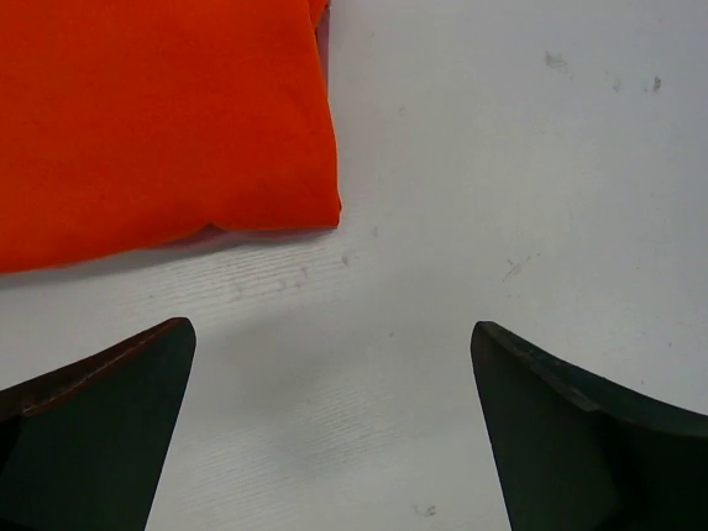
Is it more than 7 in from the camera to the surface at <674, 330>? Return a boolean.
True

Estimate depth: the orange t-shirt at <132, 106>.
Around 242 mm.

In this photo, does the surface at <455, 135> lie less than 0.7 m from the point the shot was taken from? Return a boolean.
True

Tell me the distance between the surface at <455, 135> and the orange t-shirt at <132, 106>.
Straight line: 224 mm.

